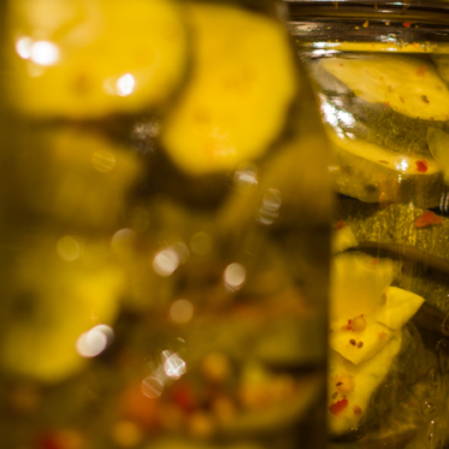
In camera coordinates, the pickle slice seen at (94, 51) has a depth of 0.487 meters.
